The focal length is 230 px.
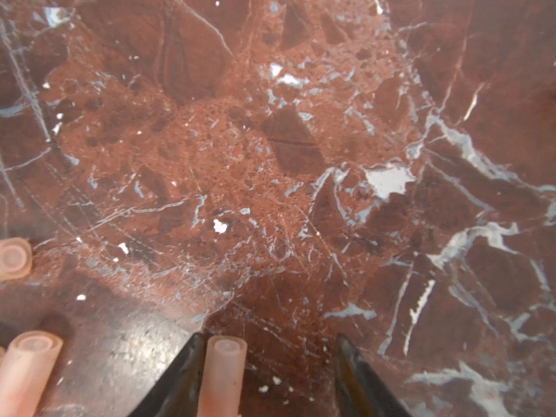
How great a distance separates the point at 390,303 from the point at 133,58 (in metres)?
0.157

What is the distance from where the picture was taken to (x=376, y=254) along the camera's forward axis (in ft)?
0.346

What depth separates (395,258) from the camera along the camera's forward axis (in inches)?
4.17

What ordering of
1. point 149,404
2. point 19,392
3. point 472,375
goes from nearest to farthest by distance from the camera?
point 149,404
point 19,392
point 472,375

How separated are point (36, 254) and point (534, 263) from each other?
0.218 m

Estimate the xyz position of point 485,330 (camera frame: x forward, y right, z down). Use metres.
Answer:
(0.105, 0.089, 0.049)

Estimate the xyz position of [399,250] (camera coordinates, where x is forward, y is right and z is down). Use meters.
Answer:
(0.106, 0.053, 0.017)

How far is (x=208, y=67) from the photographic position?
0.110m

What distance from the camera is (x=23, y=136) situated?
0.331 feet

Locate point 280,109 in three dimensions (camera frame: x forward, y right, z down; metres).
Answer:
(0.110, 0.001, -0.043)

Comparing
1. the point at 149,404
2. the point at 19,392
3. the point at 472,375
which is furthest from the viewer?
the point at 472,375

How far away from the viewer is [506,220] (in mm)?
111

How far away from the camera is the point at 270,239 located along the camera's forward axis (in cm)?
10.3

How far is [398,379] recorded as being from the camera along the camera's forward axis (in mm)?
100

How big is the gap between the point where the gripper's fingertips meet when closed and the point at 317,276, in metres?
0.034

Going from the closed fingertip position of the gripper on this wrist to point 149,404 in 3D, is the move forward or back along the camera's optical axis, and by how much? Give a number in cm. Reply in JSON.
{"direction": "back", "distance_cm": 3.5}

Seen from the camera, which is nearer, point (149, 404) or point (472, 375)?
point (149, 404)

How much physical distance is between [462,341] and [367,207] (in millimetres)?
66

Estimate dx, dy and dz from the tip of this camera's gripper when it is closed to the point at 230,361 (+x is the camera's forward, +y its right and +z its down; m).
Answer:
(0.001, -0.013, 0.007)

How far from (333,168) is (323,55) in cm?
5.2

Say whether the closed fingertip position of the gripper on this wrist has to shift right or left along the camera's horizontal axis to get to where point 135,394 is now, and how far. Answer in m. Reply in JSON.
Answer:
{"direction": "left", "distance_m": 0.053}

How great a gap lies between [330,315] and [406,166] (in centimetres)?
7.1

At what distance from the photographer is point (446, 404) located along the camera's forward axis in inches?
3.97

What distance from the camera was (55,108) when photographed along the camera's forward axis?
0.103 metres

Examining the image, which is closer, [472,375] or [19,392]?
[19,392]

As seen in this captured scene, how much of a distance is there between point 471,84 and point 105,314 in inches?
7.59

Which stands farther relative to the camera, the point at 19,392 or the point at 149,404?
the point at 19,392
